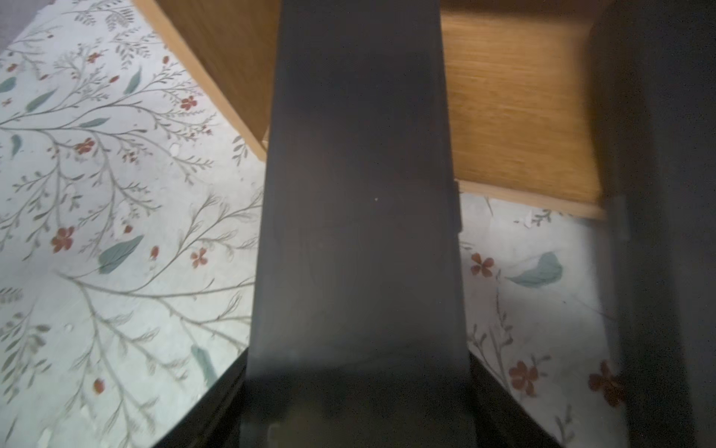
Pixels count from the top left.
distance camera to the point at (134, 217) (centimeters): 18.1
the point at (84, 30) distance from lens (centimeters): 27.5
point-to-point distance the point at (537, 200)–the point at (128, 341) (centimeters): 24.5
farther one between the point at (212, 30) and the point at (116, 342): point at (116, 342)
